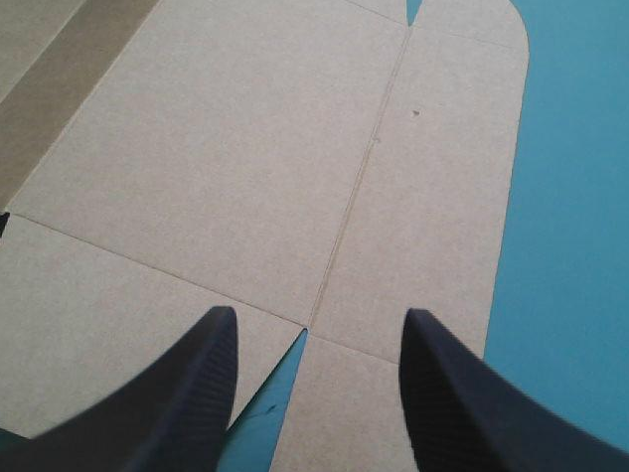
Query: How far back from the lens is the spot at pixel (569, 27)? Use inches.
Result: About 16.4 in.
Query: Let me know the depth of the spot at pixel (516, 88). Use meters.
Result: Roughly 0.382 m.
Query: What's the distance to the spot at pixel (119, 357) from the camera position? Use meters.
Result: Maybe 0.270 m.
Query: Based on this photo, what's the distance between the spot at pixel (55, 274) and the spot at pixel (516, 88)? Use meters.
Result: 0.350 m
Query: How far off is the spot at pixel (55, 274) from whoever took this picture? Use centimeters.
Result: The camera is 28.6 cm from the spot at pixel (55, 274).
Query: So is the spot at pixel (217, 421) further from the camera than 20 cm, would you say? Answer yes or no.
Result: No.
